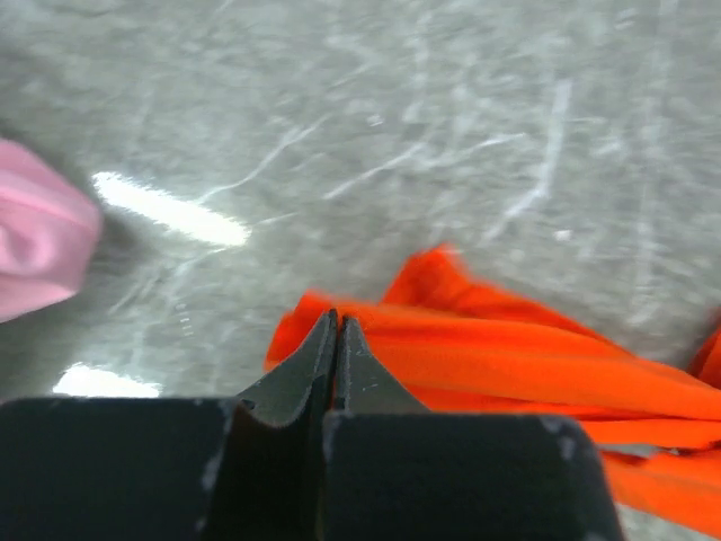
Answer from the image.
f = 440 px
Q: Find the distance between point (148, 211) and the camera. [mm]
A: 264
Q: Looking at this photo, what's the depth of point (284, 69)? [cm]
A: 28.8
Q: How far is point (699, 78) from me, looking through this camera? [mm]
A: 400
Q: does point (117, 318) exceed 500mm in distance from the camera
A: No.
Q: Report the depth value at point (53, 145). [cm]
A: 24.9
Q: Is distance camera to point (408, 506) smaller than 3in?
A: Yes.
